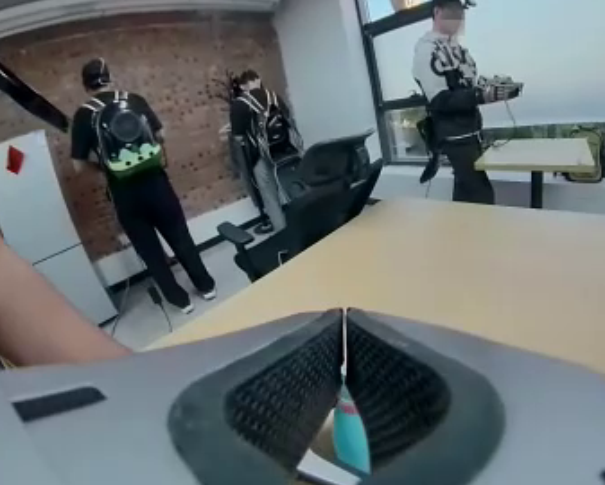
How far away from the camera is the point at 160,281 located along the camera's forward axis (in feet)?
6.18

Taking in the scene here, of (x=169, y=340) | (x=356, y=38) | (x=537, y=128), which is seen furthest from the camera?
(x=356, y=38)

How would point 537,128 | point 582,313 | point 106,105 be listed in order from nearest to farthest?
point 582,313 < point 106,105 < point 537,128

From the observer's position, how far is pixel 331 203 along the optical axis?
940 millimetres

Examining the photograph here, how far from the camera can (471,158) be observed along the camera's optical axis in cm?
127.9

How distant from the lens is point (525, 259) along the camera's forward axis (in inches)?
20.08

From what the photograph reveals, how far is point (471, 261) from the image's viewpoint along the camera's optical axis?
0.58 metres

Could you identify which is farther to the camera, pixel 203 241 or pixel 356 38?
pixel 203 241

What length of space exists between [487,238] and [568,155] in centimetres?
100.4

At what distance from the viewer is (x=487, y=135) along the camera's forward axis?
1906mm

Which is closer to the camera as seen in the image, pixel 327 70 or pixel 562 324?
pixel 562 324

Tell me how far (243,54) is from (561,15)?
10.241 feet

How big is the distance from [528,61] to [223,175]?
3.11 metres

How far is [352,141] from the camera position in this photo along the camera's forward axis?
819 mm

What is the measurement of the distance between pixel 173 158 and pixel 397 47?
2.49 m

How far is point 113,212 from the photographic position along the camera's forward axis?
92.58 inches

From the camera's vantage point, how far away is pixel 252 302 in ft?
2.24

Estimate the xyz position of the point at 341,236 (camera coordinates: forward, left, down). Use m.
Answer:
(0.860, -0.124, -0.018)

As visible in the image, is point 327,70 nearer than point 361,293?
No

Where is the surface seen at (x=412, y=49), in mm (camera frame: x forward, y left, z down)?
(1938, -985, -1762)

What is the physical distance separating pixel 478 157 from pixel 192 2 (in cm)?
287.4

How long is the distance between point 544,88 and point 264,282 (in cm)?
238.1

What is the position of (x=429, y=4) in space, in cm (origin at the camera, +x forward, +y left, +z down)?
(155.9, -104.8, -199.9)
